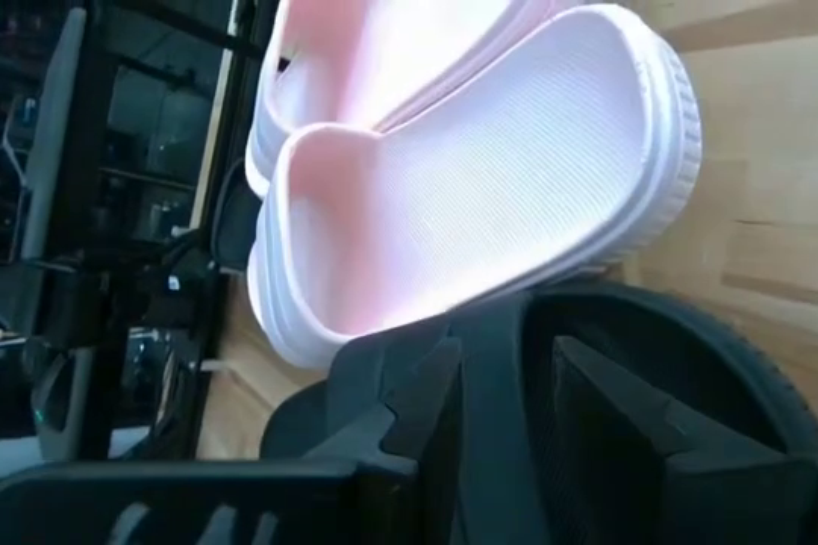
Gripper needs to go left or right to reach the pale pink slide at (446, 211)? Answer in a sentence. To bring the tool in line with the pale pink slide at (446, 211), nudge it left.
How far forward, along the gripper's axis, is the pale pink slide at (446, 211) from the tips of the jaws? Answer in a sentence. Along the tool axis, the pale pink slide at (446, 211) sits beyond the tool tip by 78 millimetres.
